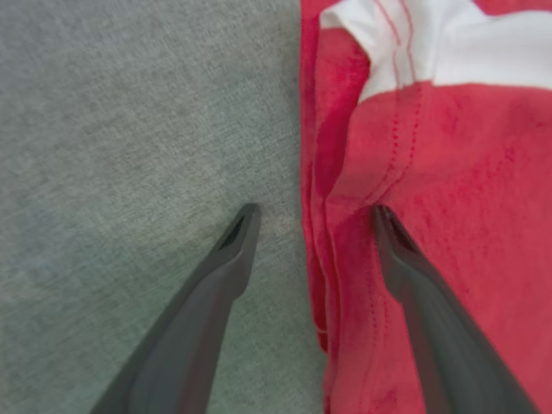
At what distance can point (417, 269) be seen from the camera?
0.238ft

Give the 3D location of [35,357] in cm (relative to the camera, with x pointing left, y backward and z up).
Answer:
(7.8, -9.6, -4.9)

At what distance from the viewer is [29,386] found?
0.097 metres

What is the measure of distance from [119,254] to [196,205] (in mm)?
29

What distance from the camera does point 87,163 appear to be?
0.092m

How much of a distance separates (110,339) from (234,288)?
50mm

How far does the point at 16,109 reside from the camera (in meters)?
0.089

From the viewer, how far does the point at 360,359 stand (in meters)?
0.103

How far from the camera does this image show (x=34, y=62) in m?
0.089

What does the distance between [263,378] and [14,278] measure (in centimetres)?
8.8

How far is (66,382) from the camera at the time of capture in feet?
0.322

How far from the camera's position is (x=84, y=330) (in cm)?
9.7

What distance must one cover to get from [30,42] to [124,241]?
0.222 ft

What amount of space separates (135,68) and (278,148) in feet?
0.170

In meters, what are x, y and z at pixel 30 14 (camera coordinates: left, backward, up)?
(0.076, -0.088, 0.060)

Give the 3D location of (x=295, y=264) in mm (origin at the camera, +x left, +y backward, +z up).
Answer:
(-7, -103, -21)

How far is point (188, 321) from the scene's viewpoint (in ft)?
0.218

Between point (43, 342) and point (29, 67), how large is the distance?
87 mm
